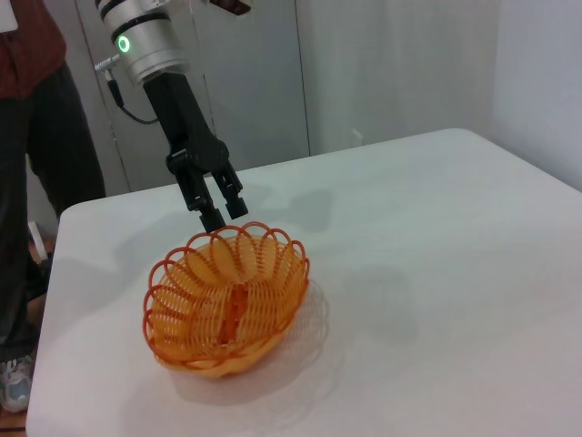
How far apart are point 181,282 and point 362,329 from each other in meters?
0.17

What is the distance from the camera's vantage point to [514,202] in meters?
0.66

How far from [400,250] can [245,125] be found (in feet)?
5.30

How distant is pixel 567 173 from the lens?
706mm

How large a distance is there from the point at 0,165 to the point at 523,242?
3.483ft

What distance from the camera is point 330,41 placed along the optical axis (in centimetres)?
160.2

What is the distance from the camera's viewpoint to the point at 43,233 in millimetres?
2087

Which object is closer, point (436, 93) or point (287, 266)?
point (287, 266)

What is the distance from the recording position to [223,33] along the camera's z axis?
193.1 centimetres

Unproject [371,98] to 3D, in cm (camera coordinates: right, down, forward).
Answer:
(18.3, -29.9, 135.8)

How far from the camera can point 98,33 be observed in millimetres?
1831

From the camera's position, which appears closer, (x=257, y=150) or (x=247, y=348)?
(x=247, y=348)

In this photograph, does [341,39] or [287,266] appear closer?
[287,266]

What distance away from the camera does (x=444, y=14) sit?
3.070 feet

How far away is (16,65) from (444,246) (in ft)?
3.15

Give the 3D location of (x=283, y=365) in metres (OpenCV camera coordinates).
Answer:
(-0.011, 0.119, 0.453)

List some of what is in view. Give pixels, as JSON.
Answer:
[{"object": "person", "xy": [13, 187]}]

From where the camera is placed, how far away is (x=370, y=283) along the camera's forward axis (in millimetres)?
540
